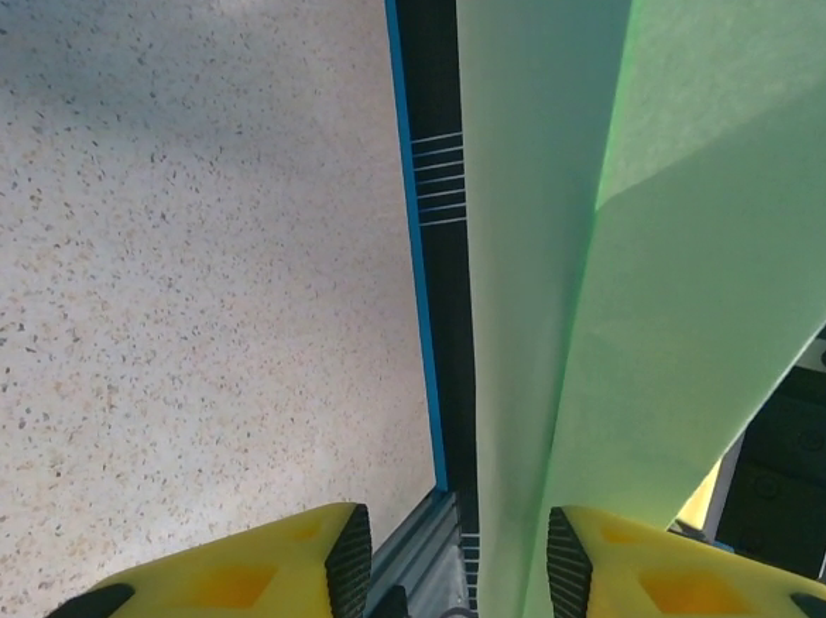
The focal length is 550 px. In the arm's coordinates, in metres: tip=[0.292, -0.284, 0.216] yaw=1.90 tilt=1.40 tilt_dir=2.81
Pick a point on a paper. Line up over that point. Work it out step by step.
Paper: pixel (678, 271)
Where the gripper would land: left of the image
Gap right in the image ≈ -0.018 m, after correcting for the viewing angle (in raw pixels, the point is right of the landing spot)
Gap up in the image ≈ 0.035 m
Image right, in the arm's axes = (cos(yaw), sin(yaw)) = (cos(1.90), sin(1.90)) = (-0.323, 0.946)
Image up, in the arm's axes = (-sin(yaw), cos(yaw)) = (-0.946, -0.323)
Move = gap right * image right + gap up * image up = -0.018 * (-0.323, 0.946) + 0.035 * (-0.946, -0.323) = (-0.027, -0.028) m
New position = tip + move = (0.292, -0.284) + (-0.027, -0.028) = (0.265, -0.312) m
Distance to move = sqrt((-0.027)^2 + (-0.028)^2) = 0.039 m
Lined up to begin with (within 0.02 m)? 0.039 >= 0.02, so no
